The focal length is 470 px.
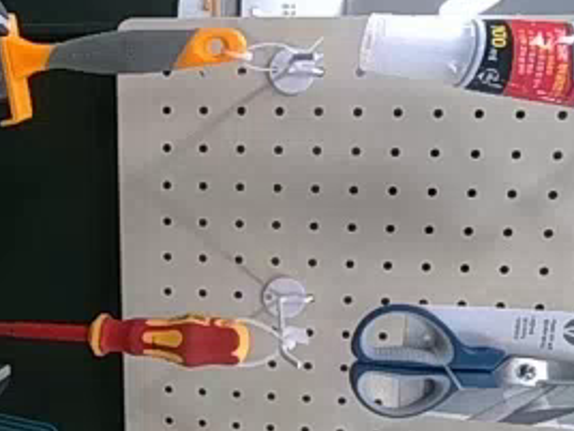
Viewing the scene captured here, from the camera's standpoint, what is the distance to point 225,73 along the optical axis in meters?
0.35

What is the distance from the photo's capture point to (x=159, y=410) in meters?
0.40

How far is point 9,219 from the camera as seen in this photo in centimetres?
37.3

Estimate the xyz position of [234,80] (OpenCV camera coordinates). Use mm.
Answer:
(-40, -103, 349)

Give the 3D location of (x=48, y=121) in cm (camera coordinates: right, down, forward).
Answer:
(-19.7, -7.8, 36.1)

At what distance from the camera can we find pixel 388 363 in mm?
289

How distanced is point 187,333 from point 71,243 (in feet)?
0.53

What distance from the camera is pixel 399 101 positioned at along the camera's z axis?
1.161 feet

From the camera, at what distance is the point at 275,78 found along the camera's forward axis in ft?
1.14

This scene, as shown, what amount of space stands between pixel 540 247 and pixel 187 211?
0.27 meters

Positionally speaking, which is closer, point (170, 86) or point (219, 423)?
point (170, 86)

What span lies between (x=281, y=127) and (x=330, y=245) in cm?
10.0

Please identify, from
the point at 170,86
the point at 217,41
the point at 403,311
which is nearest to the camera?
the point at 217,41

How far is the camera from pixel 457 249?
0.37 meters

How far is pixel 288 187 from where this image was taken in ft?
1.19

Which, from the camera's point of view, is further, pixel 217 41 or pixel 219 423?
pixel 219 423

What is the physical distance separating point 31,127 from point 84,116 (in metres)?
0.05

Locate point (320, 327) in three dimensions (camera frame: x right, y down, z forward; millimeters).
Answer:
(26, 90, 384)

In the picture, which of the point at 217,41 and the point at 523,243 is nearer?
the point at 217,41

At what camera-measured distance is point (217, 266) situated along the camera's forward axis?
374 millimetres

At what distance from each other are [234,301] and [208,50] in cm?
20.4

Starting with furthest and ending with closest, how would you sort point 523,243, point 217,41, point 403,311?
point 523,243, point 403,311, point 217,41

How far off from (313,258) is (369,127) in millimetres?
109
